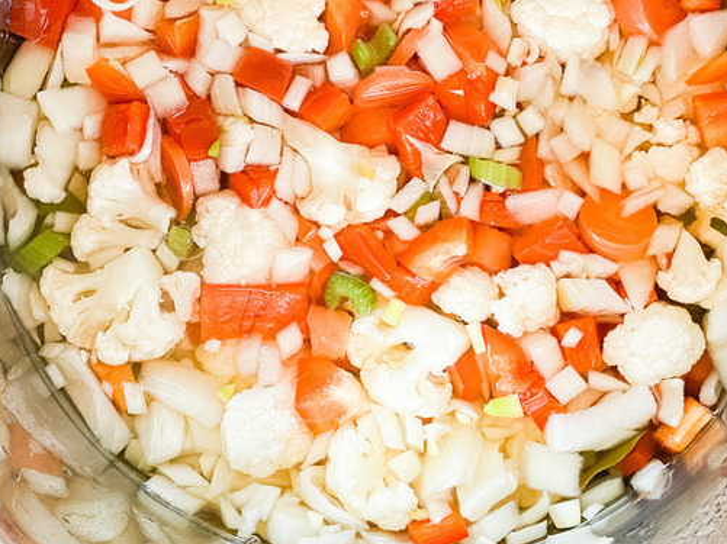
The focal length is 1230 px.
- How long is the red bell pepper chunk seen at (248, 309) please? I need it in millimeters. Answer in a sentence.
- A ruler laid along the red bell pepper chunk seen at (248, 309) would read about 30 mm.
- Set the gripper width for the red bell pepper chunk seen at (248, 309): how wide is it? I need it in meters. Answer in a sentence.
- The red bell pepper chunk seen at (248, 309) is roughly 0.014 m across.
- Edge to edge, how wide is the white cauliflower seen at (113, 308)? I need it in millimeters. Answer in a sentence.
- In reality, the white cauliflower seen at (113, 308) is 41 mm wide.
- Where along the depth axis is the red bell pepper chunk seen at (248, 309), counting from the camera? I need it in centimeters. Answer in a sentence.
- The range from the camera to the red bell pepper chunk seen at (248, 309) is 34.0 cm.
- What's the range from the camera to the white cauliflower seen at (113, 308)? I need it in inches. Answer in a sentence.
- The distance between the lens and the white cauliflower seen at (113, 308) is 13.1 in.
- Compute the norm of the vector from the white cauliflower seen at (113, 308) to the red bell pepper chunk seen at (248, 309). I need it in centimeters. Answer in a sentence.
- Measured in 3D, the distance from the white cauliflower seen at (113, 308) to the red bell pepper chunk seen at (248, 309) is 3.6 cm.
